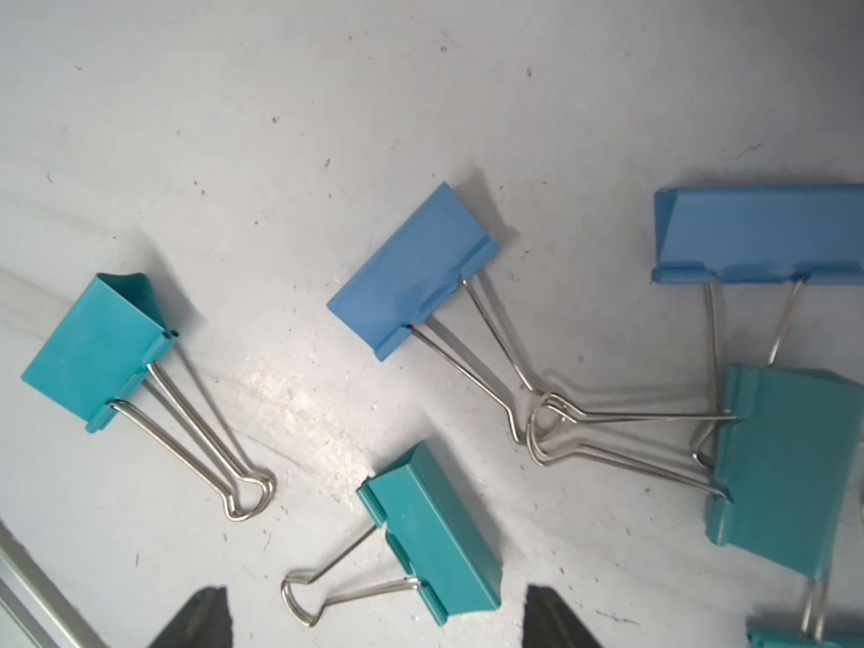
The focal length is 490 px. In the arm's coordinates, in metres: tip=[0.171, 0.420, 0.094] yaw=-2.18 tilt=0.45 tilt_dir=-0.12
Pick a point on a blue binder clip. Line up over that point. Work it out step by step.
Blue binder clip: at (445, 555)
Going straight down, the gripper lands at: (422, 494)
Gap right in the image ≈ 0.007 m
Gap up in the image ≈ -0.019 m
Image right, in the arm's axes = (cos(yaw), sin(yaw)) = (cos(-2.18), sin(-2.18)) = (-0.572, -0.820)
Image up, in the arm's axes = (-sin(yaw), cos(yaw)) = (0.820, -0.572)
Move = gap right · image right + gap up · image up = 0.007 · (-0.572, -0.820) + (-0.019) · (0.820, -0.572) = (-0.020, 0.005) m
Target = tip + move = (0.171, 0.420) + (-0.020, 0.005) = (0.151, 0.425) m
Length of the move = √((-0.020)² + 0.005²) = 0.021 m
Lined up already (within 0.02 m)? 0.021 ≥ 0.02, so no
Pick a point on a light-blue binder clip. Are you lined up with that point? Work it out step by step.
Light-blue binder clip: at (110, 343)
Going straight down, the gripper lands at: (422, 494)
Gap right in the image ≈ -0.112 m
Gap up in the image ≈ 0.042 m
Image right, in the arm's axes = (cos(yaw), sin(yaw)) = (cos(-2.18), sin(-2.18)) = (-0.572, -0.820)
Image up, in the arm's axes = (-sin(yaw), cos(yaw)) = (0.820, -0.572)
Move = gap right · image right + gap up · image up = -0.112 · (-0.572, -0.820) + 0.042 · (0.820, -0.572) = (0.099, 0.068) m
Target = tip + move = (0.171, 0.420) + (0.099, 0.068) = (0.270, 0.488) m
Length of the move = √(0.099² + 0.068²) = 0.120 m
Lined up (within 0.02 m)? 0.120 ≥ 0.02, so no
